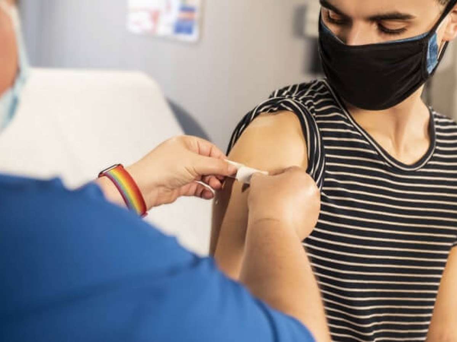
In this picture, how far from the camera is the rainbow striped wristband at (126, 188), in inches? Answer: 42.6
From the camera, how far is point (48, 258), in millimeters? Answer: 760
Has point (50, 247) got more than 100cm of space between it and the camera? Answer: no
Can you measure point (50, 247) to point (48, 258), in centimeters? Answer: 0.9
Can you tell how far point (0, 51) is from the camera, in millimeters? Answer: 760
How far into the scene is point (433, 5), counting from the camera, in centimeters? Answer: 124.1
